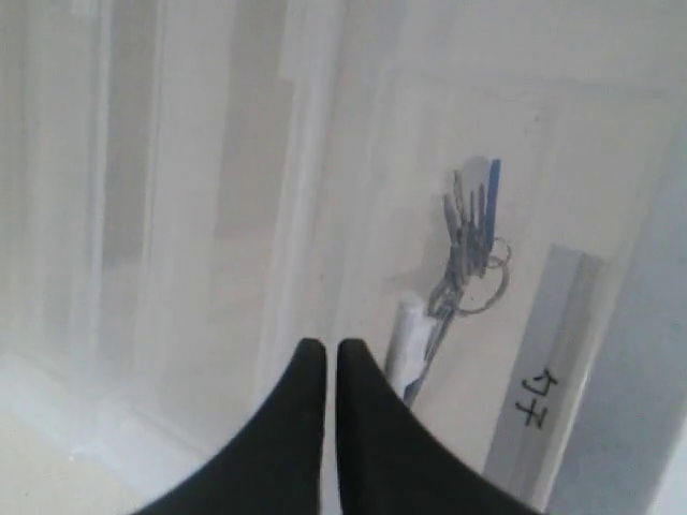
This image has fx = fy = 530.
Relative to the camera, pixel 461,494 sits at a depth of 6.4 cm.
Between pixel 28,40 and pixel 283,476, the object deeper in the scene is pixel 28,40.
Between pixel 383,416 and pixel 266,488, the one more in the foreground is pixel 266,488.
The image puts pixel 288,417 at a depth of 8.3 cm.
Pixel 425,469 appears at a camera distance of 7.0 cm.
